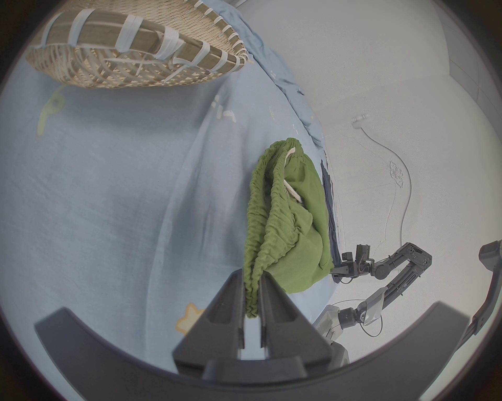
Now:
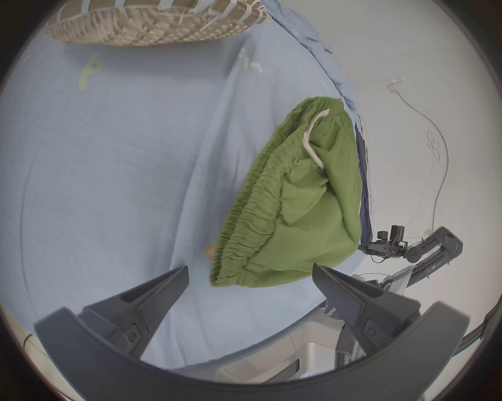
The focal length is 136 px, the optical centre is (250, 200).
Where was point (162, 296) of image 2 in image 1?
on the gripper
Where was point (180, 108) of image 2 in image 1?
[141, 167]
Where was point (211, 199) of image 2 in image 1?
[174, 271]
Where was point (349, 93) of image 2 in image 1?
[317, 133]
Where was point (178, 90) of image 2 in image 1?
[140, 143]
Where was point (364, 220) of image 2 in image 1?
[332, 252]
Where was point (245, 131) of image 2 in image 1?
[211, 190]
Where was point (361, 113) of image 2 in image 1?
[327, 150]
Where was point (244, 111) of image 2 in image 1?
[212, 167]
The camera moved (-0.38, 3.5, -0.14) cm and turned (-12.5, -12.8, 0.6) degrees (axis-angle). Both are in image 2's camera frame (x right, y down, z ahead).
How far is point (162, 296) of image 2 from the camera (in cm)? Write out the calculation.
Same point in image 1: it moves with the camera, so can't triangulate
Estimated depth ~ 5.2 cm
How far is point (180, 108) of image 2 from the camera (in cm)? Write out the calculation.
Same point in image 1: (141, 167)
Lens distortion: too large to triangulate
Estimated depth ~ 9.6 cm
